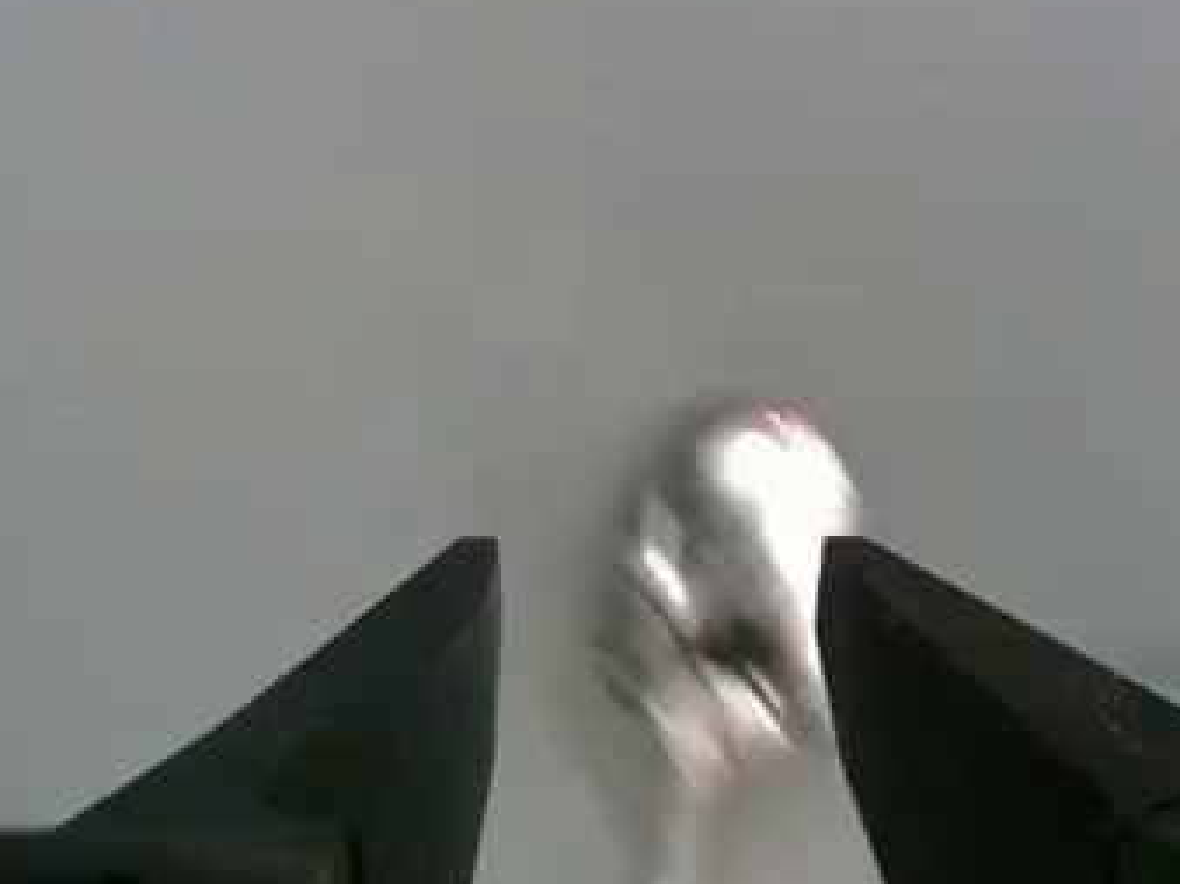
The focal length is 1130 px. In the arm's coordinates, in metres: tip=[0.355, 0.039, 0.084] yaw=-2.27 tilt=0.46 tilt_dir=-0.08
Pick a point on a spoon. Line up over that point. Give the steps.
Spoon: pixel (711, 666)
Spot straight below the gripper: (781, 515)
Error right in the image ≈ -0.011 m
Error up in the image ≈ -0.025 m
Image right, in the arm's axes = (cos(yaw), sin(yaw)) = (cos(-2.27), sin(-2.27)) = (-0.644, -0.765)
Image up, in the arm's axes = (-sin(yaw), cos(yaw)) = (0.765, -0.644)
Move = error right × image right + error up × image up = -0.011 × (-0.644, -0.765) + (-0.025) × (0.765, -0.644) = (-0.012, 0.025) m
New position = tip + move = (0.355, 0.039) + (-0.012, 0.025) = (0.343, 0.064) m
Length of the move = √((-0.012)² + 0.025²) = 0.028 m
Lined up before the move (within 0.02 m)? 0.028 ≥ 0.02, so no
